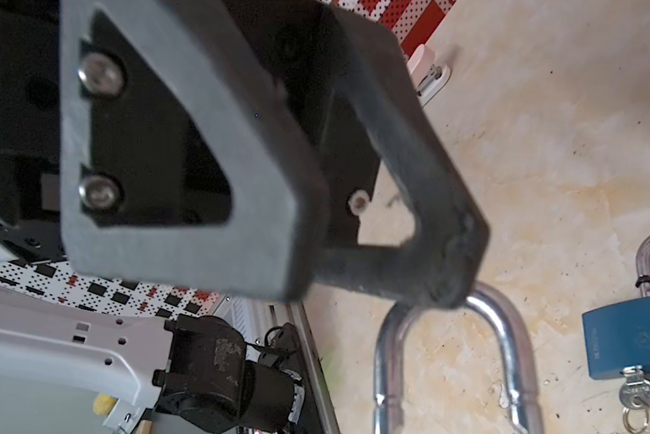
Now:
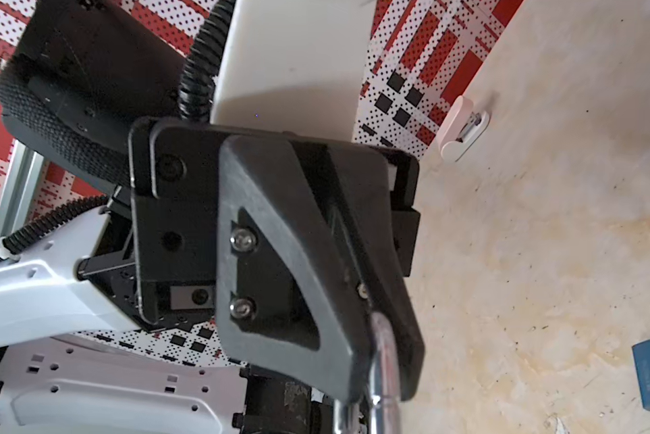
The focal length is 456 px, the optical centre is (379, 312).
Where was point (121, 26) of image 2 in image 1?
moved
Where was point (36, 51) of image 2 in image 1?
moved
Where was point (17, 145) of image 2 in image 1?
out of view
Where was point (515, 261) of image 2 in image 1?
hidden
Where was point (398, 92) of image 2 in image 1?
hidden
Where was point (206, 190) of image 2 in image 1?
moved
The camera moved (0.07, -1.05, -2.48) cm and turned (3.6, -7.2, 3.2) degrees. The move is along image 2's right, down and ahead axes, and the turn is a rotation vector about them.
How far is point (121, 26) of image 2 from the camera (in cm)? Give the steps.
Match in image 1: it moved, so can't triangulate
Depth ≈ 18.1 cm
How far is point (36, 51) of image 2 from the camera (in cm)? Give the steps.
Match in image 1: it moved, so can't triangulate
Depth ≈ 16.8 cm
